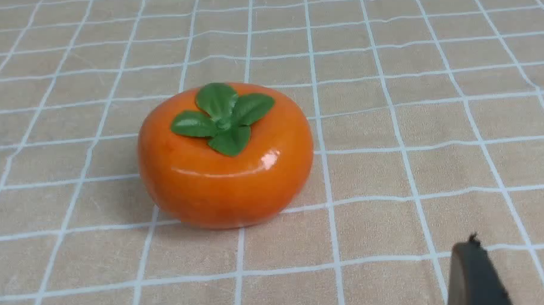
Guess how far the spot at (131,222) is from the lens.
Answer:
30.5 cm
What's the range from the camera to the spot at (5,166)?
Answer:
35.4 cm
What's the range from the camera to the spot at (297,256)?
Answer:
27.3 cm
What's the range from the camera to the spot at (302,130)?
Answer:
27.5 cm
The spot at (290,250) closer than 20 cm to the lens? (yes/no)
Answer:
no
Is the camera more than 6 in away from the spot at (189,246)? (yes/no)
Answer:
yes
